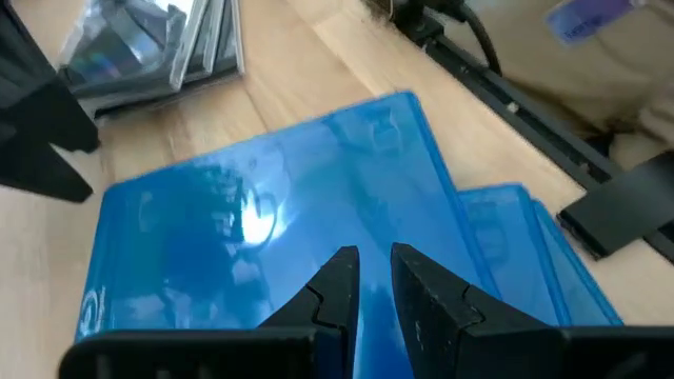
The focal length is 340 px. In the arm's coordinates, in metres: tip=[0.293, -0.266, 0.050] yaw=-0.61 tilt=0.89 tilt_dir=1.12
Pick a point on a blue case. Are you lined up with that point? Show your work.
Blue case: pixel (223, 227)
Going straight down, the gripper lands at: (376, 268)
Error right in the picture ≈ -0.064 m
Error up in the picture ≈ 0.022 m
Picture right, in the arm's axes = (cos(yaw), sin(yaw)) = (cos(-0.61), sin(-0.61)) = (0.820, -0.573)
Picture up, in the arm's axes = (-sin(yaw), cos(yaw)) = (0.573, 0.820)
Move = error right × picture right + error up × picture up = -0.064 × (0.820, -0.573) + 0.022 × (0.573, 0.820) = (-0.040, 0.055) m
Target = tip + move = (0.293, -0.266) + (-0.040, 0.055) = (0.253, -0.211) m
Length of the move = √((-0.040)² + 0.055²) = 0.068 m
Lined up (within 0.02 m)? 0.068 ≥ 0.02, so no
